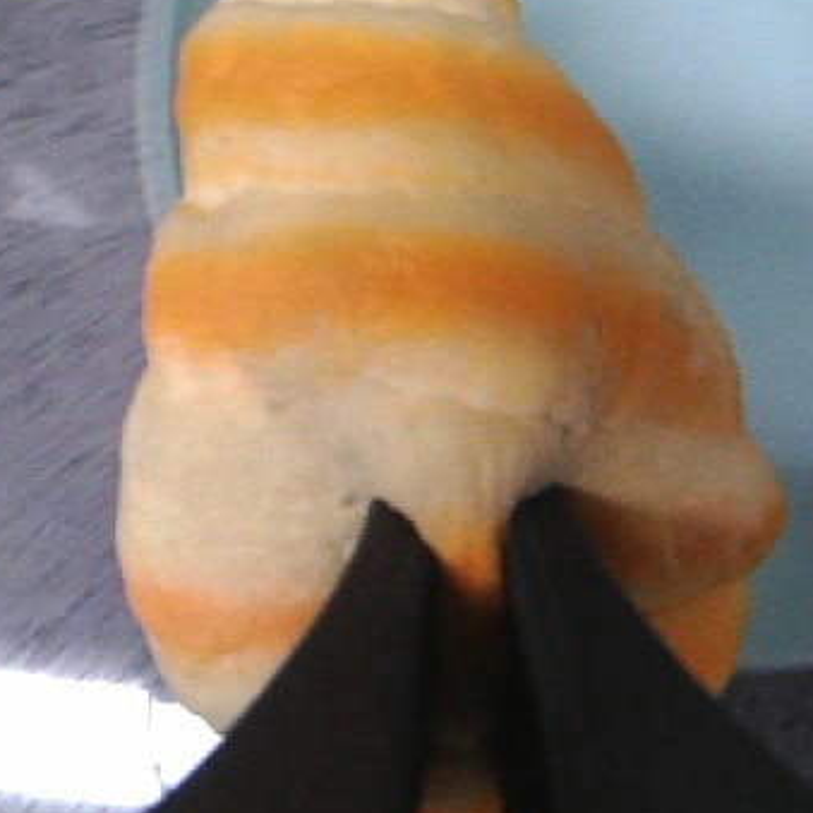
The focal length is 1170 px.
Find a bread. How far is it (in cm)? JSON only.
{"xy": [423, 303], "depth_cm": 11.2}
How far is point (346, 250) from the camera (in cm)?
11.6
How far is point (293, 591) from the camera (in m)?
0.113
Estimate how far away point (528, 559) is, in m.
0.097
